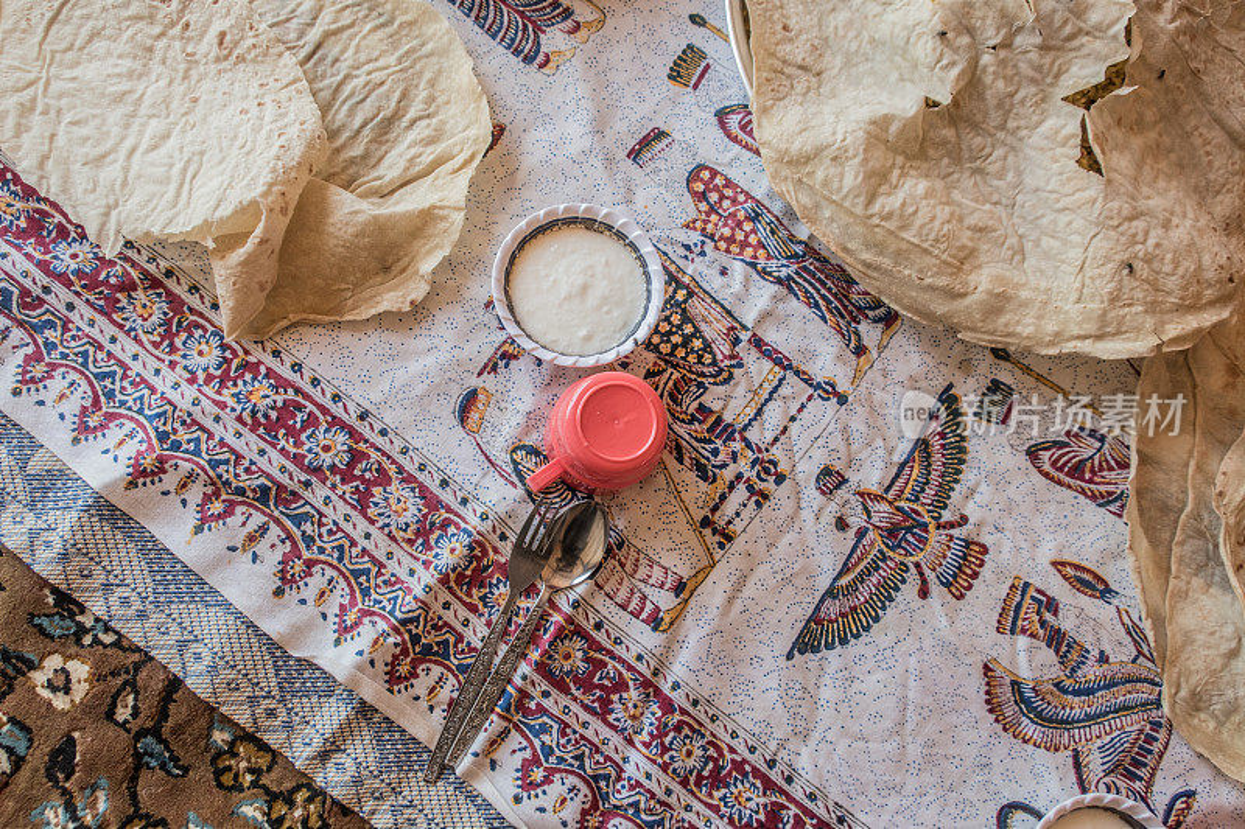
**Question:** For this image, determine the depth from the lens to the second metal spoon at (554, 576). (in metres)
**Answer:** 0.629 metres

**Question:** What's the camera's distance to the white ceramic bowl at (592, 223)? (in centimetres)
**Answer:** 66.5 centimetres

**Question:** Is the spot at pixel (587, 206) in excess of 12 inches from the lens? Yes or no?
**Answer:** yes

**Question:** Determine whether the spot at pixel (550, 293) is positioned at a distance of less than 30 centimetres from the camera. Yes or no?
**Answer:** no

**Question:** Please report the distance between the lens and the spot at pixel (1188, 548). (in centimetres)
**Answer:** 64.4 centimetres

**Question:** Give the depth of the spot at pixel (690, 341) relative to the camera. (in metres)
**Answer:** 0.676 metres

